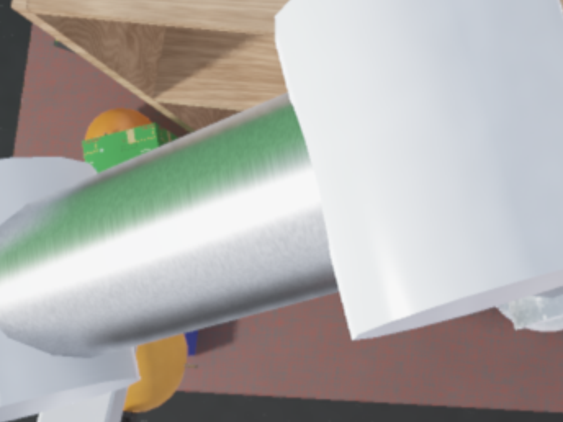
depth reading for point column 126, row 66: 0.767 meters
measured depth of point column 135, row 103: 1.077 meters
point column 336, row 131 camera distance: 0.284 meters
